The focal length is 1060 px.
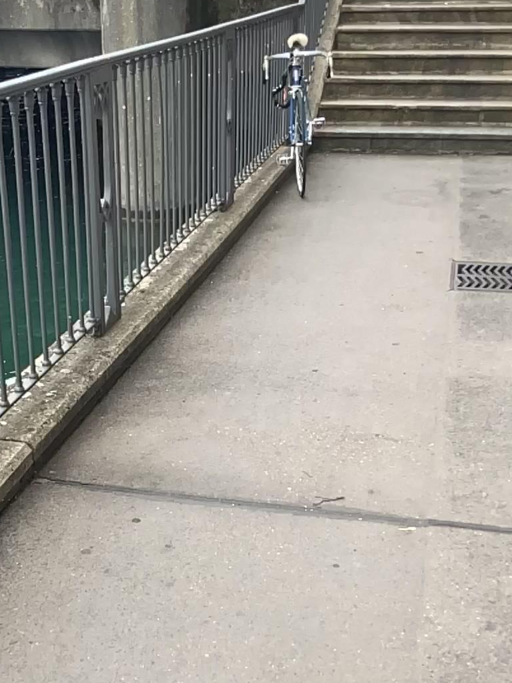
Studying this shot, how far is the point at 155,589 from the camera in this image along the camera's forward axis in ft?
8.73

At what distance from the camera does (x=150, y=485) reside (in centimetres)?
322

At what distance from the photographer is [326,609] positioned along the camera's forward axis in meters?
2.60

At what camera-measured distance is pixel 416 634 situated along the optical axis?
8.24ft

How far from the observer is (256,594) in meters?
2.65

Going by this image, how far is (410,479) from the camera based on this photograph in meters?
3.29

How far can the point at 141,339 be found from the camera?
452 centimetres

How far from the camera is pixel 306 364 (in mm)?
4205

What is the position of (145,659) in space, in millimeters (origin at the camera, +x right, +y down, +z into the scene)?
(-250, 726, 2372)

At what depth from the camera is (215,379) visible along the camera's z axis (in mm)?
4049

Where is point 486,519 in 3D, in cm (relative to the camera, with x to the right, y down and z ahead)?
(65, 51, 306)

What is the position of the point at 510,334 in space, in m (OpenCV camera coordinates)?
(1.07, -0.03, 4.59)
